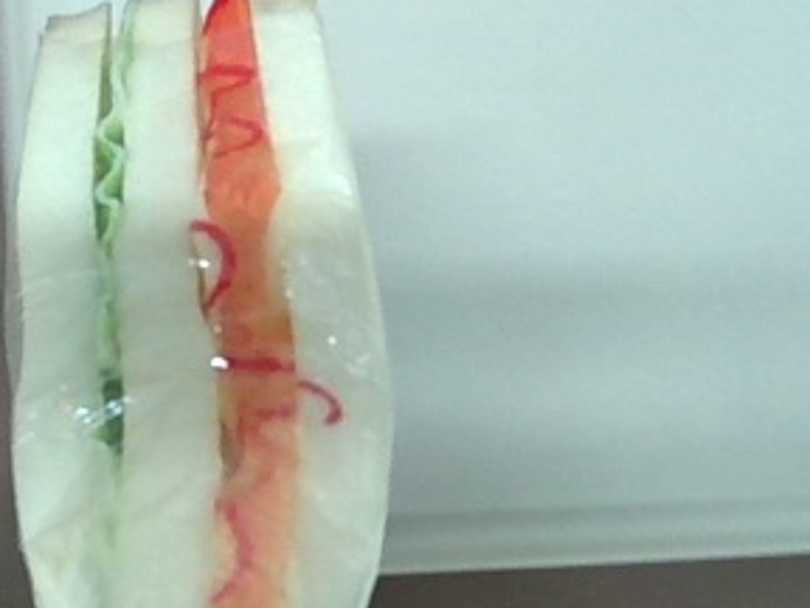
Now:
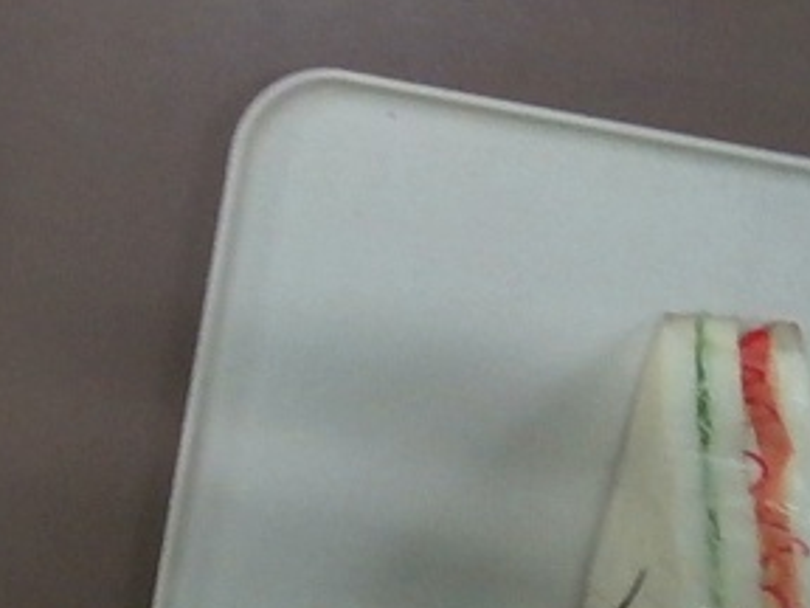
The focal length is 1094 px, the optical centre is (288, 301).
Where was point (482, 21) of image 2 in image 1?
out of view
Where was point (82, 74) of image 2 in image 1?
out of view
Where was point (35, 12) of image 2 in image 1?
out of view
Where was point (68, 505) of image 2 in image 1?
out of view
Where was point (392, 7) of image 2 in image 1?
out of view
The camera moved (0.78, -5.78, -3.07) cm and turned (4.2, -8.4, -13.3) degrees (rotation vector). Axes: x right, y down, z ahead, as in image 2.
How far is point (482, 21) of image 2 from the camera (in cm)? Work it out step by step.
Match in image 1: out of view, so can't triangulate
Estimated depth ~ 37.8 cm
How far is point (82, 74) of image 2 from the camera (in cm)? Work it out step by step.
Match in image 1: out of view, so can't triangulate
Estimated depth ~ 39.5 cm
